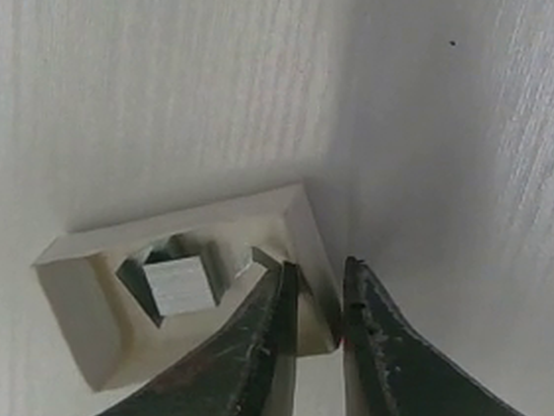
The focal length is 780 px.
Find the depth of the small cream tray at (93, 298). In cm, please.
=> Approx. 16.2 cm.
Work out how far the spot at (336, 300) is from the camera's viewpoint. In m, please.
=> Approx. 0.151 m.
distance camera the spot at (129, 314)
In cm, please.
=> Approx. 16.5 cm.
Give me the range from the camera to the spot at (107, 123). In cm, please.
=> Approx. 15.0 cm.
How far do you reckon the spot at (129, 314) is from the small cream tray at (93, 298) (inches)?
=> Approx. 0.3 in.
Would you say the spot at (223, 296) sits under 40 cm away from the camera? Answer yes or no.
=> Yes.
